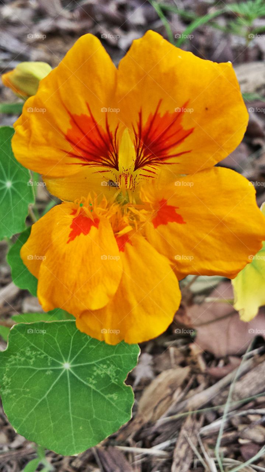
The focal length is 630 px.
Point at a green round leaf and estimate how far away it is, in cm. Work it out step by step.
Location: (20, 266)
Opposite edges: (18, 236), (33, 296)
Apparent size = sqrt((33 - 18)**2 + (296 - 236)**2) = 62 px
Actual size ~ 1.5 cm
Distance from the camera = focal length * actual size / apparent size = 630 * 1.5 / 62 = 15.2 cm
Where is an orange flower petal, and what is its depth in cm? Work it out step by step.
Location: (183, 99)
Opposite edges: (128, 52), (230, 151)
Apparent size = sqrt((230 - 128)**2 + (151 - 52)**2) = 142 px
Actual size ~ 2.7 cm
Distance from the camera = focal length * actual size / apparent size = 630 * 2.7 / 142 = 12.0 cm
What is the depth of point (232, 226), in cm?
12.2
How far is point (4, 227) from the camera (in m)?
0.148
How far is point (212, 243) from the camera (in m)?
0.123
